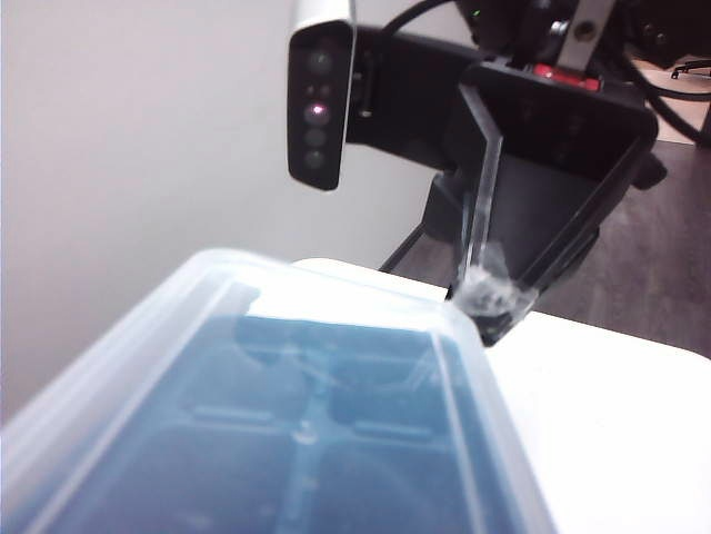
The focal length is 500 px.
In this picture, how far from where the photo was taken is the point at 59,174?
2.114 ft

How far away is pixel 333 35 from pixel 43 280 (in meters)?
0.63

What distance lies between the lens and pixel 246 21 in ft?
2.92

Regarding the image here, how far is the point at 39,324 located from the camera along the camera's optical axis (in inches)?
26.08

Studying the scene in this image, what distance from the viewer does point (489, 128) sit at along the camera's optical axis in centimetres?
15.1

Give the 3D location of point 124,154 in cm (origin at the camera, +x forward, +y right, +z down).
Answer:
(72.7, -34.4, -16.4)

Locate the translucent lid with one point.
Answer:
(334, 302)

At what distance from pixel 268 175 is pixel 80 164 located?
0.42m

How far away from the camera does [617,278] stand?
174.1 cm

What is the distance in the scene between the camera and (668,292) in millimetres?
1666

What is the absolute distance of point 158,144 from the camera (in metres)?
0.78

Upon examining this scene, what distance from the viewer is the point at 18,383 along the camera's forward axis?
2.135ft

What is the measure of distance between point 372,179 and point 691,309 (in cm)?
107.9

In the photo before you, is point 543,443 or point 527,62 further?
point 543,443

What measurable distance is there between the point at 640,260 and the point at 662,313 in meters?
0.31

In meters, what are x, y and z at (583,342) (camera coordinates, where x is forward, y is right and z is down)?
(0.470, 0.203, 0.068)

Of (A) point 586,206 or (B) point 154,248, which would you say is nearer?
(A) point 586,206

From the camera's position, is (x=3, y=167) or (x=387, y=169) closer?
(x=3, y=167)
